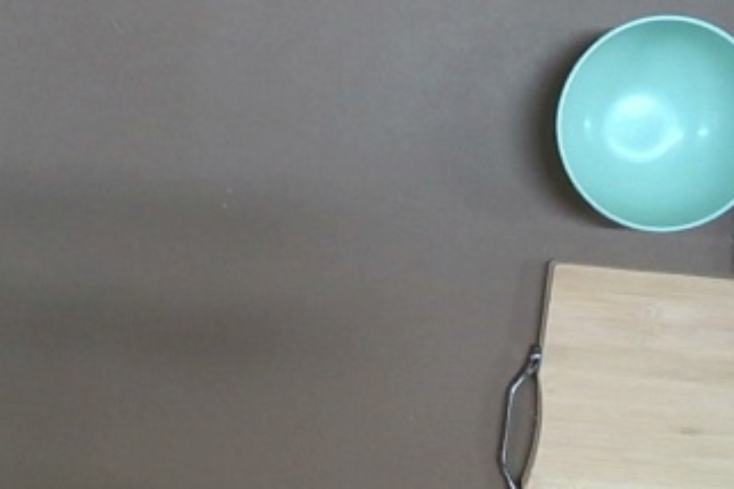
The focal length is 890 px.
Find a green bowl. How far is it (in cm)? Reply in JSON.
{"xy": [664, 126], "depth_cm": 58.1}
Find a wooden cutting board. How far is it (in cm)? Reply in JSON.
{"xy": [725, 458], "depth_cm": 59.7}
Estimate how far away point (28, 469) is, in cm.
61.9
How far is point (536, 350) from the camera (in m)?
0.60
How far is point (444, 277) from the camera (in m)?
0.60
